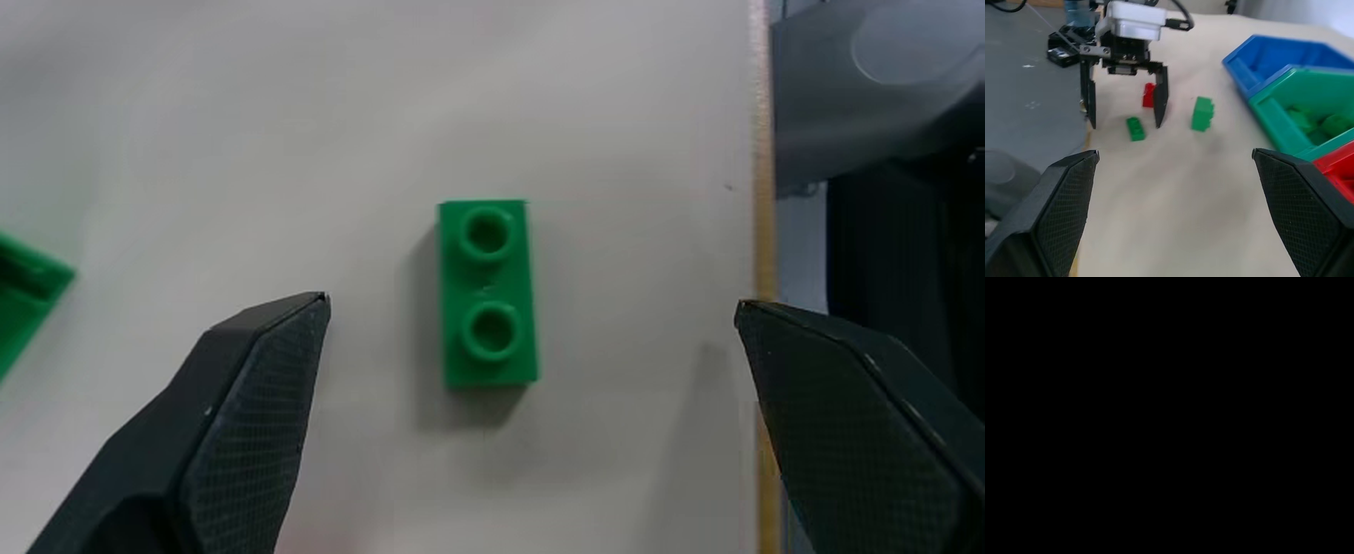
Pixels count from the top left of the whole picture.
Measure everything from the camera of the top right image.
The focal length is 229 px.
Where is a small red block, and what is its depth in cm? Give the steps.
Pixel: (1150, 95)
Endpoints: (1147, 106), (1149, 82)
Apparent size = √((1149 − 1147)² + (106 − 82)²) = 24 px
Physical size ≈ 3.3 cm
Distance = focal length × physical size ÷ apparent size = 229 × 3.3 ÷ 24 = 31.5 cm
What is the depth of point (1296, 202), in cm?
7.1
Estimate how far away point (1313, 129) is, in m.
0.30
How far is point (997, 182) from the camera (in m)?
0.31
